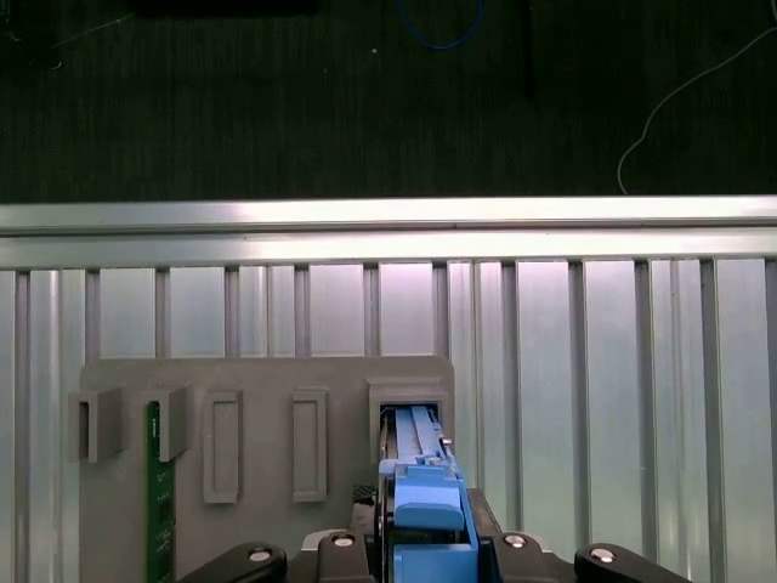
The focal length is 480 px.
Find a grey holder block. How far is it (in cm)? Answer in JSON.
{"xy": [308, 401], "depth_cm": 25.6}
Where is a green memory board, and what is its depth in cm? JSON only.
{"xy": [160, 473], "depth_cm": 24.7}
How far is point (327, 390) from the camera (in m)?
0.262
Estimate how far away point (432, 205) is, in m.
0.277
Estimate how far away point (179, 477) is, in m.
0.259
